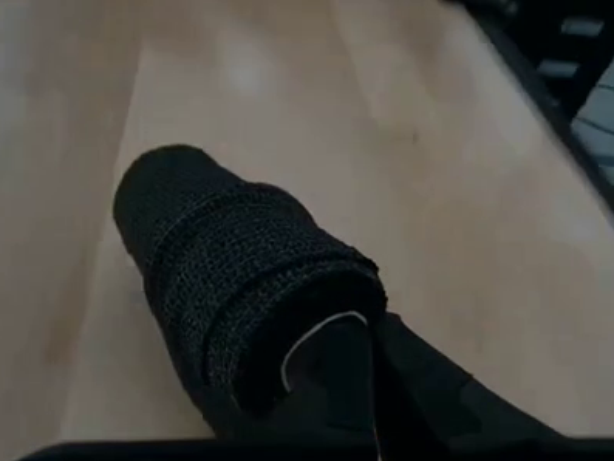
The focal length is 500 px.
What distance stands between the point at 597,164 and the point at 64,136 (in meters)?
0.29

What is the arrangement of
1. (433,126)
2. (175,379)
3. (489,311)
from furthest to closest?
(433,126) > (489,311) > (175,379)

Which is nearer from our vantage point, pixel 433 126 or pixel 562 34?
pixel 433 126

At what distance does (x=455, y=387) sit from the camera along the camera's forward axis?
2.74 inches

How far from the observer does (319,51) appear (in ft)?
1.09

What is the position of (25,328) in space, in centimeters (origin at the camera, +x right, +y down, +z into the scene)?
(-9.1, 3.2, 16.5)

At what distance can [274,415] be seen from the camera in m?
0.06

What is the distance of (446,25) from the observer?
1.311 ft

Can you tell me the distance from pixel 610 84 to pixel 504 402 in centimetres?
269.6

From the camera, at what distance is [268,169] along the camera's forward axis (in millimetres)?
240

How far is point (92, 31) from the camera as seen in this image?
12.00 inches

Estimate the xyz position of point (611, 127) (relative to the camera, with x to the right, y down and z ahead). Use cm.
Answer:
(123.4, -41.6, 197.8)

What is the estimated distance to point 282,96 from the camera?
0.29m

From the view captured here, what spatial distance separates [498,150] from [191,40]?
196 millimetres

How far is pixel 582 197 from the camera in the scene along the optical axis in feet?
0.87

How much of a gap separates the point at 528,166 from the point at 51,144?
0.24m

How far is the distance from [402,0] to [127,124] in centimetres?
27.7

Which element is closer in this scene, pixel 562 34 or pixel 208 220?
pixel 208 220

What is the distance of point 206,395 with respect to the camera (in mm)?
112

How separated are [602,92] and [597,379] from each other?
8.011 ft

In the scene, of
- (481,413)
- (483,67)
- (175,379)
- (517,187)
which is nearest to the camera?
(481,413)

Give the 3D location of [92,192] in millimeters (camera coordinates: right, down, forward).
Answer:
(-89, -16, 213)
